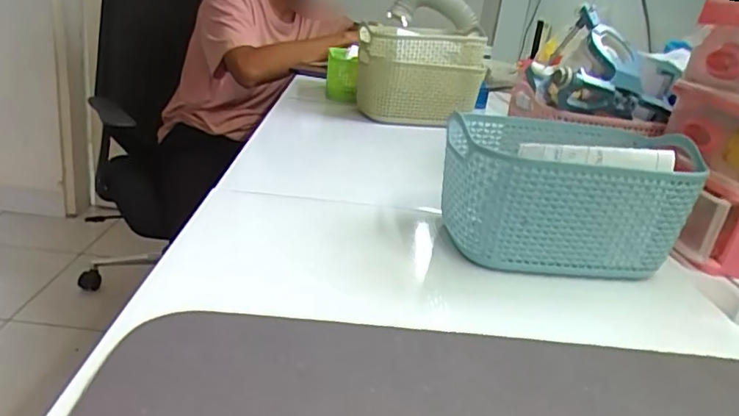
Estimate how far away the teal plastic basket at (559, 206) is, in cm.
38.5
